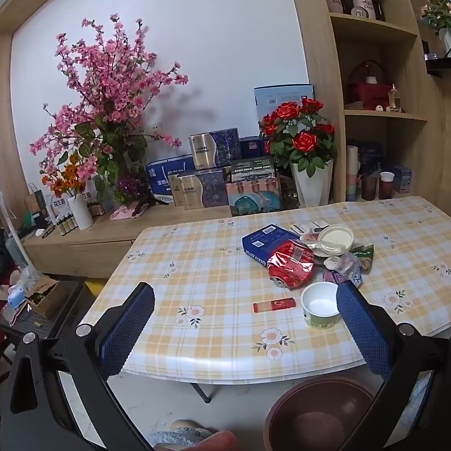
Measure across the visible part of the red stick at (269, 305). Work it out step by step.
Physical span ≈ 8.8 cm
Edges: (252, 308), (295, 302)
Apparent span = √((295 - 252)² + (308 - 302)²) = 43 px
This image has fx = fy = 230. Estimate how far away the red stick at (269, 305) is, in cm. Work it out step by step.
Depth = focal length × physical span / apparent span = 230 × 8.8 / 43 = 47.1 cm
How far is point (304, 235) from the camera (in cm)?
57.5
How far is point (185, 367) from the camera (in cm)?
33.7
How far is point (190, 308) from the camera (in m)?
0.46
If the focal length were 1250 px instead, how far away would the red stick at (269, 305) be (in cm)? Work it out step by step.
Depth = focal length × physical span / apparent span = 1250 × 8.8 / 43 = 255.8 cm
